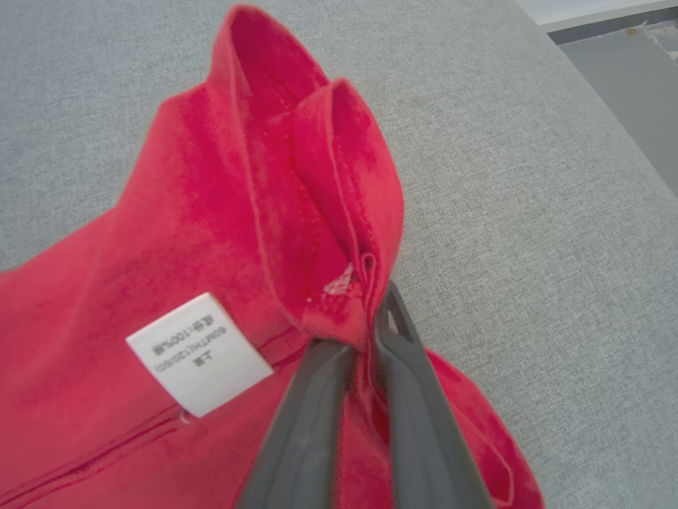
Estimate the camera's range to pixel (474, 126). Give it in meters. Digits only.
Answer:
0.198
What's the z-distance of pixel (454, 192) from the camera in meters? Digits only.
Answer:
0.179
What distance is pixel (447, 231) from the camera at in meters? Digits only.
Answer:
0.170
